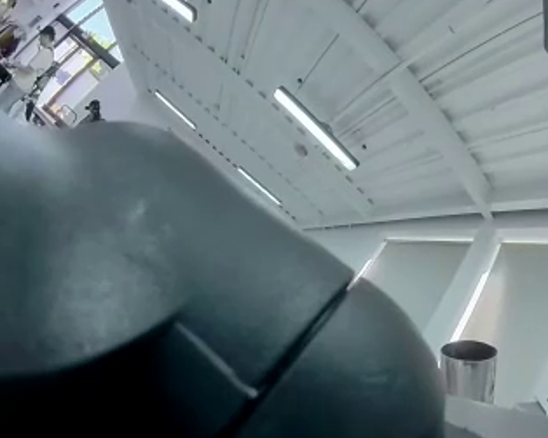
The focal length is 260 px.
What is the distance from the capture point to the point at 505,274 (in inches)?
63.21

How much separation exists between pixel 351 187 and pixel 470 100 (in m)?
2.305

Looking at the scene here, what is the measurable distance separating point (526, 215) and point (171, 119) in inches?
296.06

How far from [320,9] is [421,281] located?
8.990ft

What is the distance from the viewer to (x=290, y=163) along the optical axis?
4749 millimetres

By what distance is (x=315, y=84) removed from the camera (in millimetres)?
2762

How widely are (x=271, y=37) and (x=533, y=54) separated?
7.837 ft

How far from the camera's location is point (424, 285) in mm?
2427

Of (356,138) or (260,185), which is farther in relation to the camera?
(260,185)

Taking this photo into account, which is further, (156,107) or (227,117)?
(156,107)

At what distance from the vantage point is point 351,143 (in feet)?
10.356

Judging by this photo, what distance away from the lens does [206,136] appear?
6493 mm

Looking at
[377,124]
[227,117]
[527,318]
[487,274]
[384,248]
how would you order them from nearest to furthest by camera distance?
[527,318], [487,274], [377,124], [384,248], [227,117]

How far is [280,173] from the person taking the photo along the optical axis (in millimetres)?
5495

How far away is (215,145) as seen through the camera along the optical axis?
21.516ft

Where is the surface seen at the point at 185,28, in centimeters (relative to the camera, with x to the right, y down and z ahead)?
(-132.0, -270.4, 341.3)

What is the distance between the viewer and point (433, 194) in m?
2.758

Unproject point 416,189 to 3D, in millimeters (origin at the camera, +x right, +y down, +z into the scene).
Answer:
(1716, -401, 2931)

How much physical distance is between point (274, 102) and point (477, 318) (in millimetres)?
3480

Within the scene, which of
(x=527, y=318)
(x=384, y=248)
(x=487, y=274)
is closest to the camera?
(x=527, y=318)

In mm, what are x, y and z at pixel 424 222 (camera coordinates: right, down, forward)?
(1886, 9, 2978)

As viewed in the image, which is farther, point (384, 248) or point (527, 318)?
point (384, 248)

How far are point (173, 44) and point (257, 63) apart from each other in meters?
1.919
